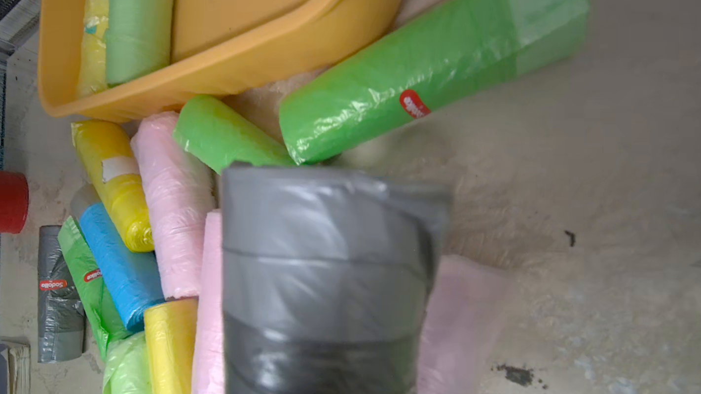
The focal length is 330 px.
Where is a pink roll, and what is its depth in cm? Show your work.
Position in the image: (175, 176)
Endpoints: (149, 211), (212, 197)
Size in the image = sqrt((212 - 149)^2 + (211 - 197)^2) = 65 px
Real size ≈ 4.9 cm
Depth = focal length * real size / size in the image = 330 * 4.9 / 65 = 24.9 cm
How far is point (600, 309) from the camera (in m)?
0.15
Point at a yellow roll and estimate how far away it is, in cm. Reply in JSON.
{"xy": [100, 139], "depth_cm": 31.9}
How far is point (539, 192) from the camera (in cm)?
16.6
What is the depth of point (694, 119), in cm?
13.8
